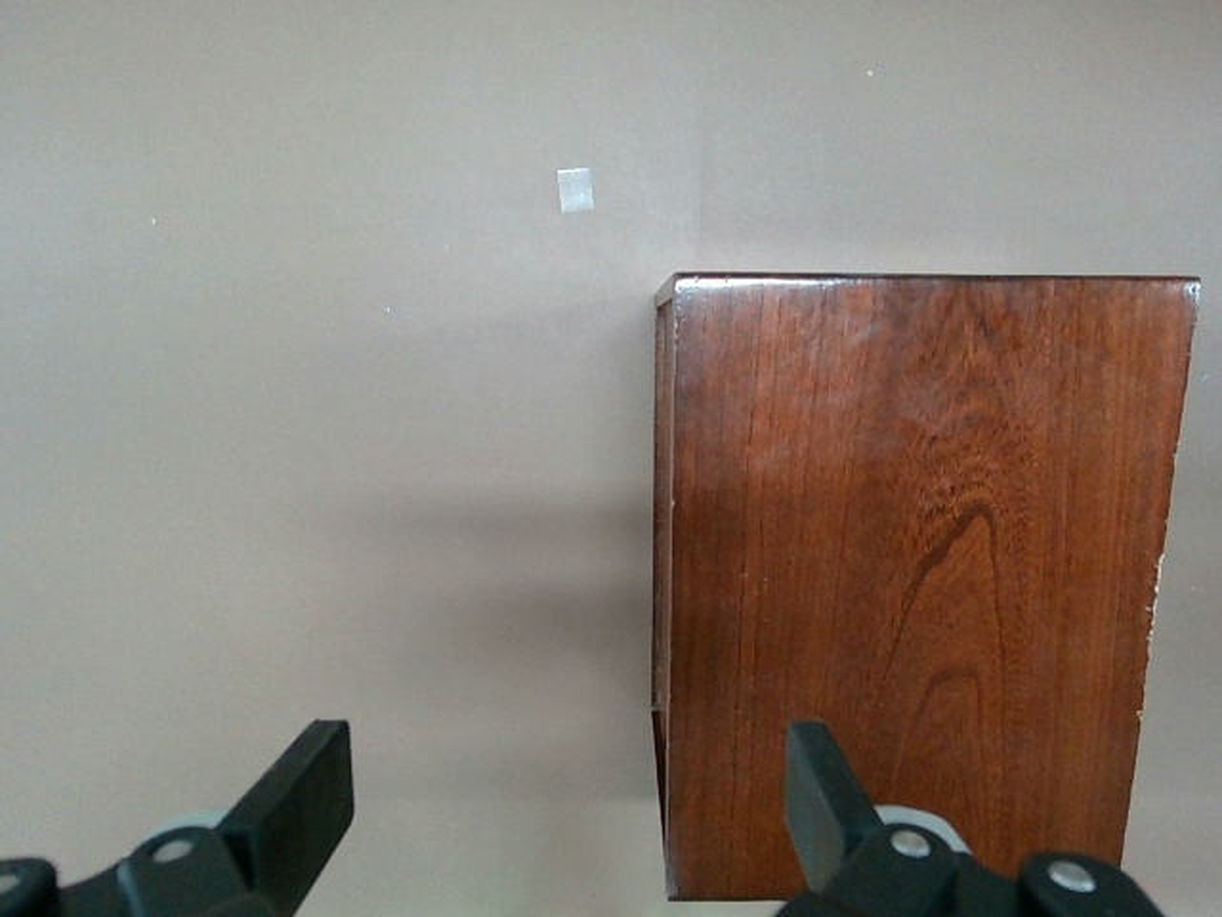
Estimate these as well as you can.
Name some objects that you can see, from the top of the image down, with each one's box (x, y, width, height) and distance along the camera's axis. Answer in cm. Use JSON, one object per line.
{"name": "white tape piece", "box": [558, 168, 36, 46], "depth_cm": 54.6}
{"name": "brown wooden box", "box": [653, 275, 546, 625], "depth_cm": 37.6}

